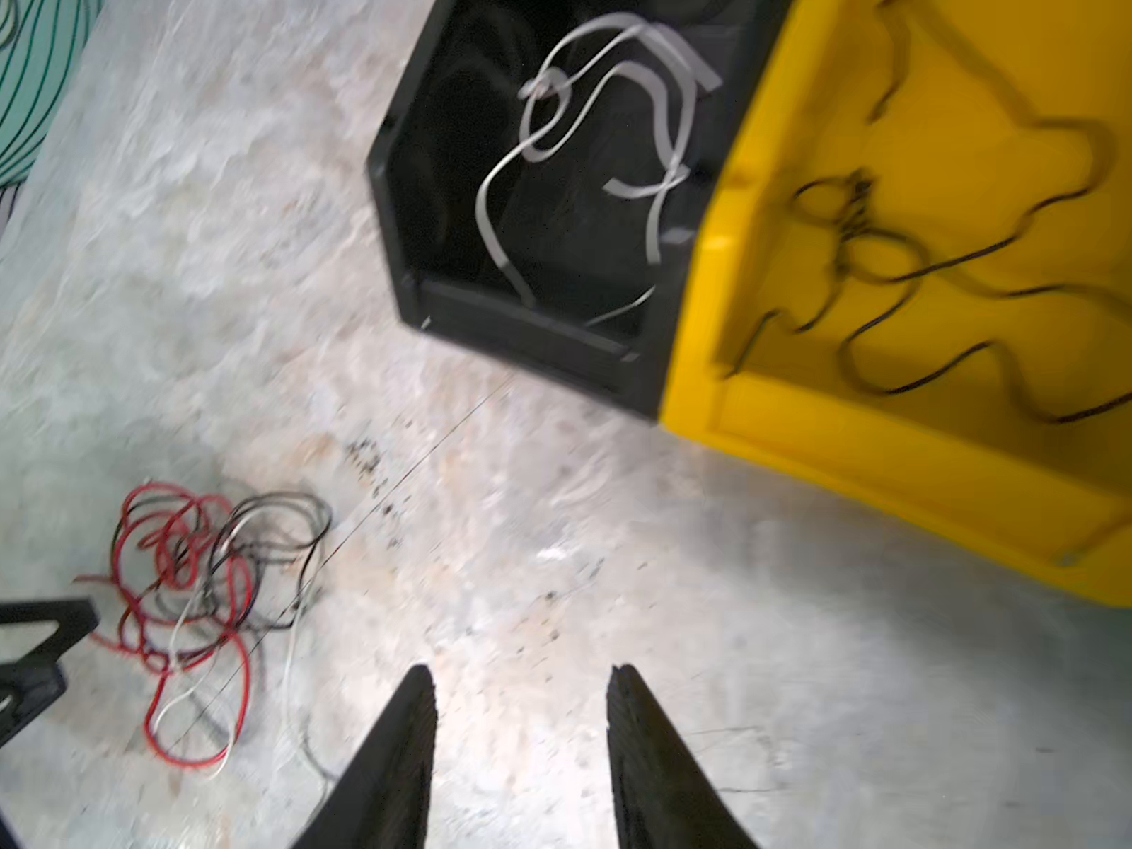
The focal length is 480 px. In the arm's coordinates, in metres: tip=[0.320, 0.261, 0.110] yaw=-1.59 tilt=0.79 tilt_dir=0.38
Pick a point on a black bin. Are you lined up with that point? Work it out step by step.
Black bin: pixel (571, 234)
Where the gripper would land, going straight down: (606, 617)
Offset right in the picture ≈ -0.007 m
Offset up in the picture ≈ 0.156 m
Picture right, in the arm's axes = (cos(yaw), sin(yaw)) = (cos(-1.59), sin(-1.59)) = (-0.019, -1.000)
Picture up, in the arm's axes = (-sin(yaw), cos(yaw)) = (1.000, -0.019)
Move = offset right × picture right + offset up × picture up = -0.007 × (-0.019, -1.000) + 0.156 × (1.000, -0.019) = (0.156, 0.004) m
Goal = tip + move = (0.320, 0.261) + (0.156, 0.004) = (0.476, 0.265) m
Length of the move = √(0.156² + 0.004²) = 0.156 m
Lined up (within 0.02 m)? 0.156 ≥ 0.02, so no
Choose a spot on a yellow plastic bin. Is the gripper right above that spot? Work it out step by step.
Yellow plastic bin: pixel (962, 110)
Where the gripper would land, going straight down: (606, 617)
Offset right in the picture ≈ 0.138 m
Offset up in the picture ≈ 0.168 m
Picture right, in the arm's axes = (cos(yaw), sin(yaw)) = (cos(-1.59), sin(-1.59)) = (-0.019, -1.000)
Picture up, in the arm's axes = (-sin(yaw), cos(yaw)) = (1.000, -0.019)
Move = offset right × picture right + offset up × picture up = 0.138 × (-0.019, -1.000) + 0.168 × (1.000, -0.019) = (0.165, -0.141) m
Goal = tip + move = (0.320, 0.261) + (0.165, -0.141) = (0.485, 0.120) m
Length of the move = √(0.165² + (-0.141)²) = 0.217 m
Lined up (within 0.02 m)? 0.217 ≥ 0.02, so no
